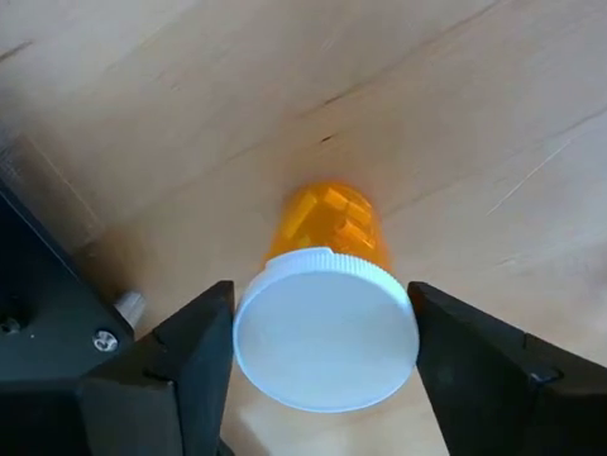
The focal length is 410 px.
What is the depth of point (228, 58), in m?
0.14
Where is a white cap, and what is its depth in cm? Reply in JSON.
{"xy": [324, 327], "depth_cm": 9.5}
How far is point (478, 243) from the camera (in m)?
0.16
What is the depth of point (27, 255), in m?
0.14
